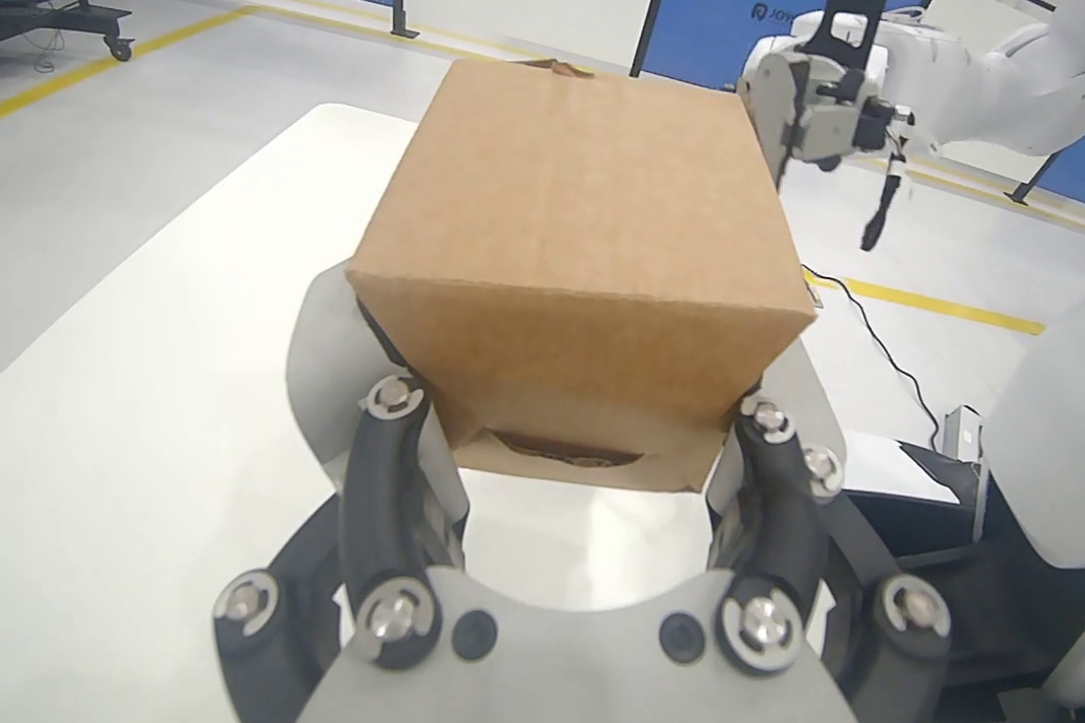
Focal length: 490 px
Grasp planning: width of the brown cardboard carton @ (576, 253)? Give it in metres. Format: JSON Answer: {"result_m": 0.077}
